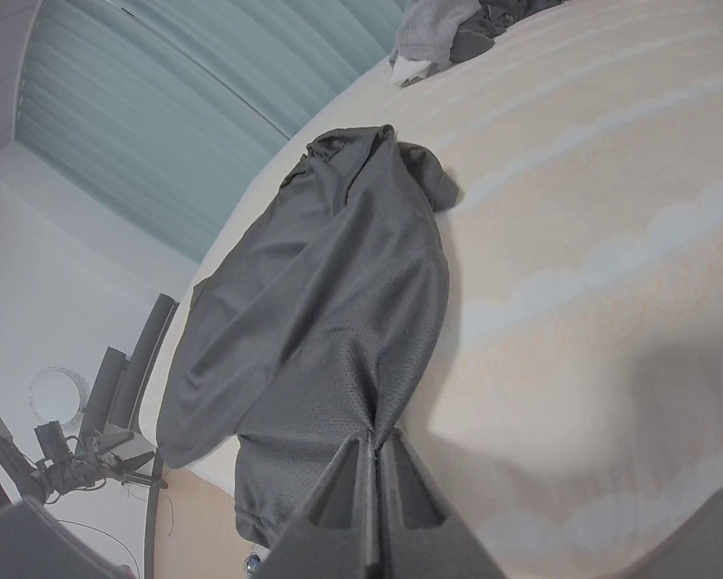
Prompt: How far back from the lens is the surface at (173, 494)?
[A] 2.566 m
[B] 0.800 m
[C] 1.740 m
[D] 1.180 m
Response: D

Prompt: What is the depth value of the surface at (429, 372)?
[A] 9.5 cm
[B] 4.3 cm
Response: A

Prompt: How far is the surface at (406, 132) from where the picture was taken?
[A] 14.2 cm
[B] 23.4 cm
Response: B

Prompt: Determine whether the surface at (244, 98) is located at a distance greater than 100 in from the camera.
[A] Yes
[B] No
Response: B

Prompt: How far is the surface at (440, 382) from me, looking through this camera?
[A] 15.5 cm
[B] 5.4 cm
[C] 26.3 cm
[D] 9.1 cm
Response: D

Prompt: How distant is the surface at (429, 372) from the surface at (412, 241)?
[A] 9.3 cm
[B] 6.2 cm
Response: B

